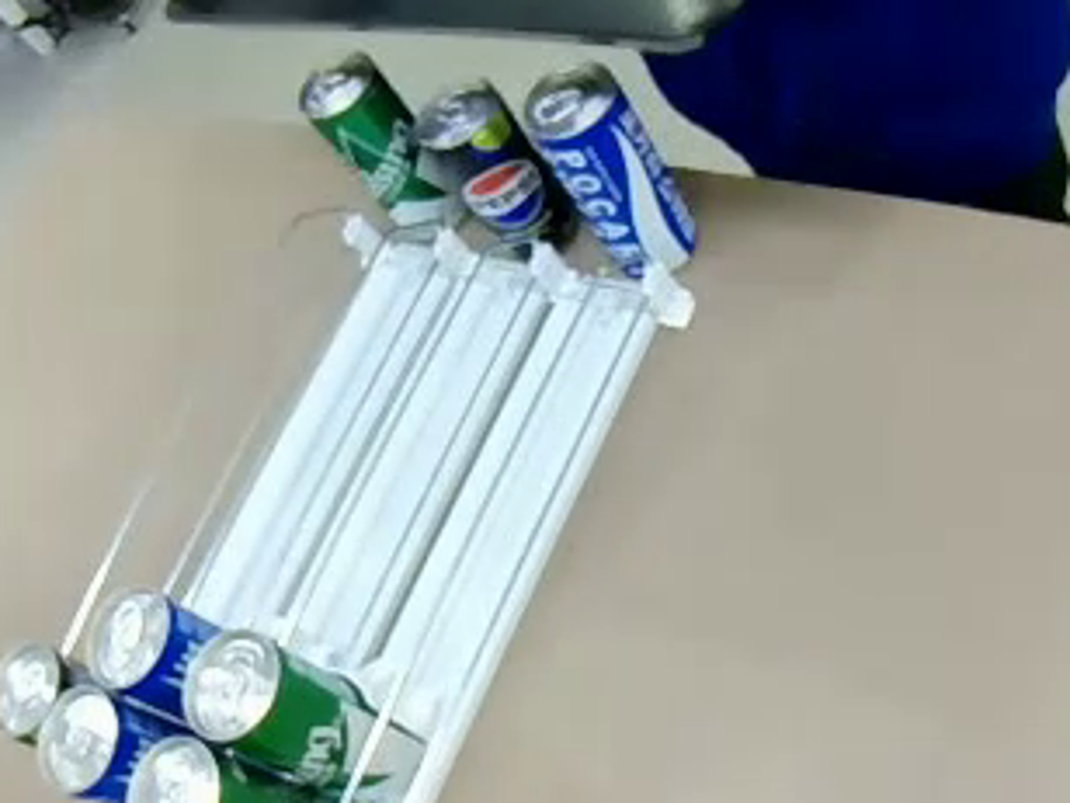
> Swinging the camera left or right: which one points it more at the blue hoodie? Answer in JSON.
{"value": "right"}
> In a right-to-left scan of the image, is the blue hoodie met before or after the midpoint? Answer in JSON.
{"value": "before"}
